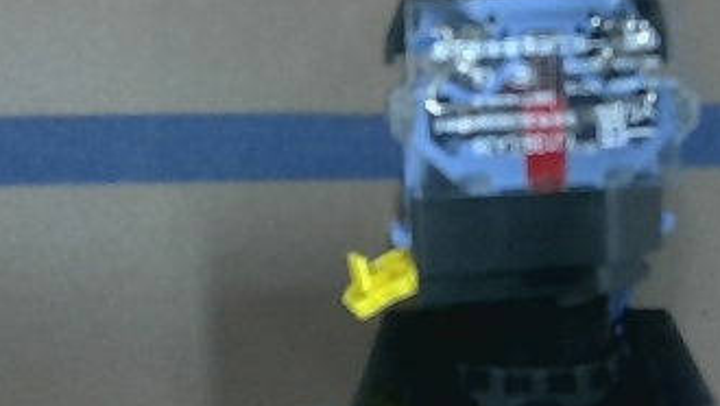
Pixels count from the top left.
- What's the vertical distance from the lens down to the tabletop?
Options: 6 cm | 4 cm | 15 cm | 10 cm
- 15 cm
